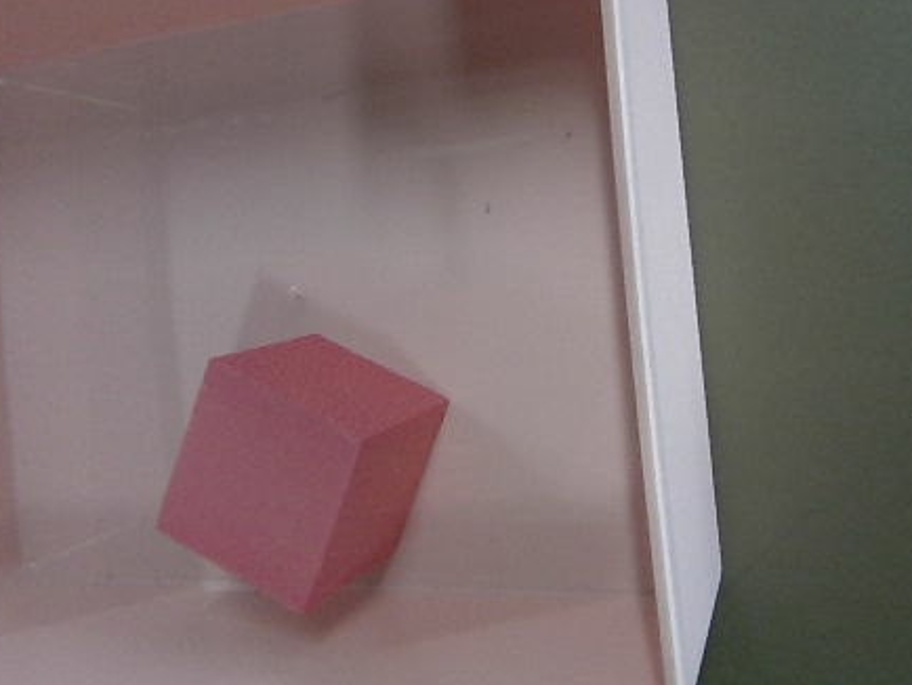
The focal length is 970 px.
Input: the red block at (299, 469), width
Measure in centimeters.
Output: Approximately 8.4 centimeters.
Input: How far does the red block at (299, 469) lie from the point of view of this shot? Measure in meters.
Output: 0.305 meters or so.
